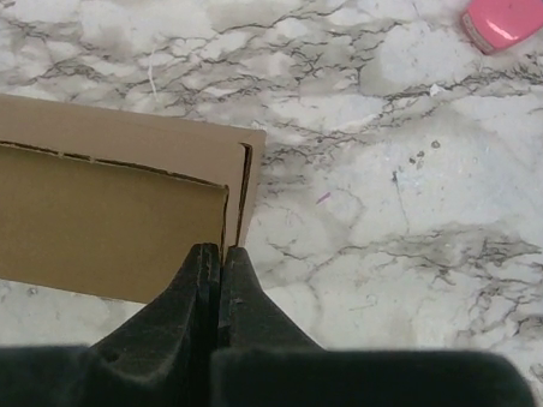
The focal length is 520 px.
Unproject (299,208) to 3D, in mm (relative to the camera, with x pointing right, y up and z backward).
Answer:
(19, -3, -361)

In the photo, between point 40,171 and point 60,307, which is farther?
point 60,307

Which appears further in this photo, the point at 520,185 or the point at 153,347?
the point at 520,185

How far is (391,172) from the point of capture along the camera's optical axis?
14.18 inches

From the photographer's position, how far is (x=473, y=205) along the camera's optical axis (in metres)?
0.362

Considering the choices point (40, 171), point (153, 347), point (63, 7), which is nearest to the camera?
point (153, 347)

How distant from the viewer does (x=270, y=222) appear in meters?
0.361

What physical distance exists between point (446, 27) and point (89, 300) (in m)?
0.310

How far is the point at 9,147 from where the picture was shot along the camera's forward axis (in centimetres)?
17.0

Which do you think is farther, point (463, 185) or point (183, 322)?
point (463, 185)

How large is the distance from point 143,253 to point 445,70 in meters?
0.267

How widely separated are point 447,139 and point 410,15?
0.291 ft

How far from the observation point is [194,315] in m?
0.094

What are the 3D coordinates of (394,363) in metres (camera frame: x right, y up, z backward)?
(0.008, -0.010, -0.033)

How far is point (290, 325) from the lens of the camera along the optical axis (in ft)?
0.293

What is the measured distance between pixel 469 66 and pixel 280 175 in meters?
0.148

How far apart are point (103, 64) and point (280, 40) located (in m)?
0.124

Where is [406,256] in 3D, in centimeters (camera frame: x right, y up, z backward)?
(9.2, -3.6, -36.3)

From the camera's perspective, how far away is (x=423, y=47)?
0.357 m

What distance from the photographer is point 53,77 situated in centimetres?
35.6

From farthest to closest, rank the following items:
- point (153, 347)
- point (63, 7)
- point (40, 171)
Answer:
point (63, 7), point (40, 171), point (153, 347)

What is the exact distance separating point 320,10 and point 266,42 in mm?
43

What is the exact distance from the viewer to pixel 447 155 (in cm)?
36.0
